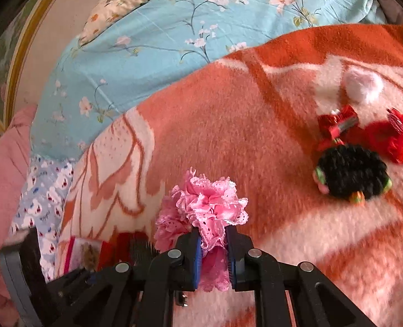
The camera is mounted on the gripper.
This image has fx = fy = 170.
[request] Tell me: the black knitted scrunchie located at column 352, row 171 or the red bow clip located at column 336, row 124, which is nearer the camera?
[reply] the black knitted scrunchie
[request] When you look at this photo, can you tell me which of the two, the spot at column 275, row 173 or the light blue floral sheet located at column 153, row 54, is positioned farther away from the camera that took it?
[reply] the light blue floral sheet located at column 153, row 54
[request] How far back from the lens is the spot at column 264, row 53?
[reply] 26.0cm
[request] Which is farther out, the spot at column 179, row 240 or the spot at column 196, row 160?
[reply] the spot at column 196, row 160
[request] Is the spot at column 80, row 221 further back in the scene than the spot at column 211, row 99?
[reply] yep
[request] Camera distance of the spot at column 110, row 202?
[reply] 35.2cm
